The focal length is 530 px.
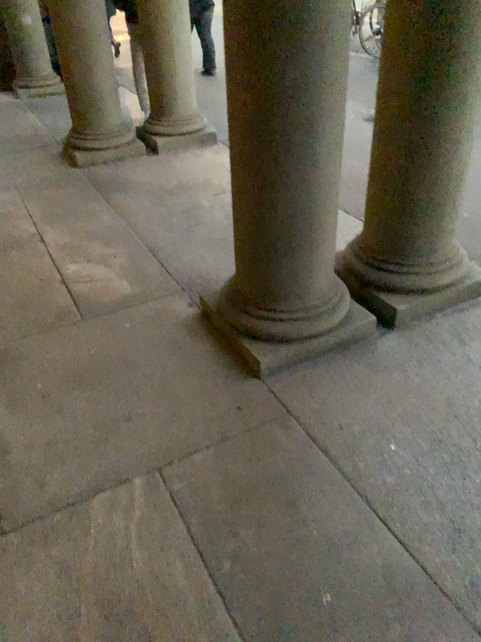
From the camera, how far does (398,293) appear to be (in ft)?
7.84

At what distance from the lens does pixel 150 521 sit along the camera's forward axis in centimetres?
158

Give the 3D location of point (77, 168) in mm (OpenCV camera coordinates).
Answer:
(-1304, -1176, 4297)

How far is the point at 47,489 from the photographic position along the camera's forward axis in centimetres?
170

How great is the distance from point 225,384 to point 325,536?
735 mm

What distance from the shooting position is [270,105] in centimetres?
171

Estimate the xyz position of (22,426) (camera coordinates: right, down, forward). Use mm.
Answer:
(-786, 406, 1931)

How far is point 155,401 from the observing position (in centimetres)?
201

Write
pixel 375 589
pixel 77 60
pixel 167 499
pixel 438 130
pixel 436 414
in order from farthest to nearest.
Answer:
pixel 77 60
pixel 438 130
pixel 436 414
pixel 167 499
pixel 375 589

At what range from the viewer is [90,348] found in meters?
2.30

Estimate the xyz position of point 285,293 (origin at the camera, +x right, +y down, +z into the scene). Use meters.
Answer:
(0.18, -0.08, 2.10)

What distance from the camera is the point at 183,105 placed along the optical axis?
4527 millimetres

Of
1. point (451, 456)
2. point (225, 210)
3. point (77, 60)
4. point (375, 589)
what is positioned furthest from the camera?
point (77, 60)

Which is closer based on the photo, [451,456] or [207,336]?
[451,456]

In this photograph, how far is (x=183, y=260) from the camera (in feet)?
9.62

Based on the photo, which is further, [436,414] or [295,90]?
[436,414]

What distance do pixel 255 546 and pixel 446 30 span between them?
183cm

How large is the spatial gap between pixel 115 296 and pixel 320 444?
4.38 ft

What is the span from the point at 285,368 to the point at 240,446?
0.44 m

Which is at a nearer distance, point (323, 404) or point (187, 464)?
point (187, 464)

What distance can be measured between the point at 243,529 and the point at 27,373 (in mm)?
1143

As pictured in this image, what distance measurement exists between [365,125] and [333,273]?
0.63 m

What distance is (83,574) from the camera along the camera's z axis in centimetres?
145
